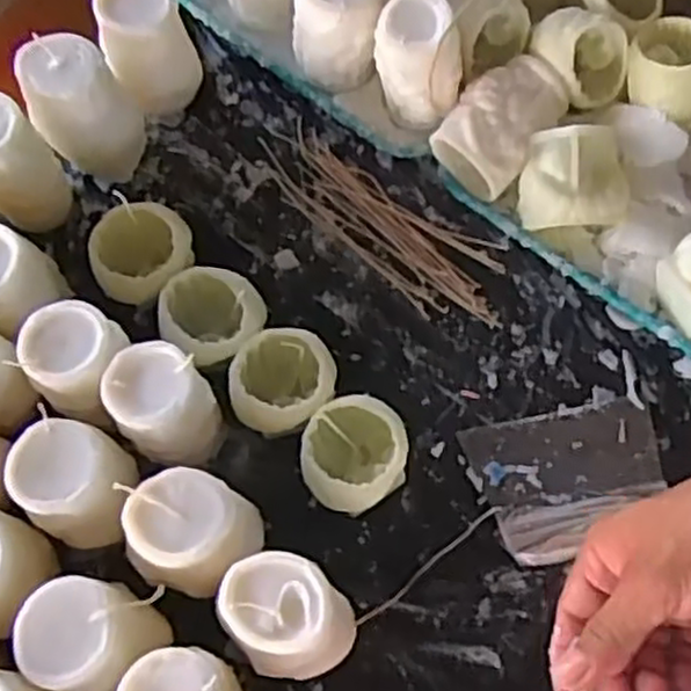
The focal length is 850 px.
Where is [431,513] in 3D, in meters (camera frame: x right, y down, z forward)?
(0.062, 0.121, 0.610)

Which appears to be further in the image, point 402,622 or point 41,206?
point 41,206

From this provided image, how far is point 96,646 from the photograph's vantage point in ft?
1.600

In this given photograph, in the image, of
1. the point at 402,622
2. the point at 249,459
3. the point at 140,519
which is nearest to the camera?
the point at 140,519

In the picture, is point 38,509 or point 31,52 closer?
point 38,509

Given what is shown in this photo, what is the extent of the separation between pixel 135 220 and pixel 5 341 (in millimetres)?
129

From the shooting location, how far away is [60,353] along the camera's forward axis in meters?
0.555

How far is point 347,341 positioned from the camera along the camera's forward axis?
66.5 centimetres

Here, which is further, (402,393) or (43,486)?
(402,393)

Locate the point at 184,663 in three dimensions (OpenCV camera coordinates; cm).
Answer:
(-8.9, 17.7, 47.5)

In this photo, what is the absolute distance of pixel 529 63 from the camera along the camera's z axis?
2.206 ft

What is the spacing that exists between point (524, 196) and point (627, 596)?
0.361 metres

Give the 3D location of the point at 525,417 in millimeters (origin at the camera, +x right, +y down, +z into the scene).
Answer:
(134, 54, 628)

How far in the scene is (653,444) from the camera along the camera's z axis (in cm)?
60.5

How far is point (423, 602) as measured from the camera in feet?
1.917

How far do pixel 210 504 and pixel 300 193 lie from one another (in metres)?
0.300

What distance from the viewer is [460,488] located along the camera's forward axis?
2.005ft

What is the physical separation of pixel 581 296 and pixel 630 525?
29.8 cm

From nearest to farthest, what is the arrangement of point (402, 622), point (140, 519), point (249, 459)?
point (140, 519), point (402, 622), point (249, 459)

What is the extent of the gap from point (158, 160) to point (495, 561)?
428 mm

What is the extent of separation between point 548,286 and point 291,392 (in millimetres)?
217

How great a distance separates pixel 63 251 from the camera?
700mm

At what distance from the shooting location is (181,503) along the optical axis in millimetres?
517
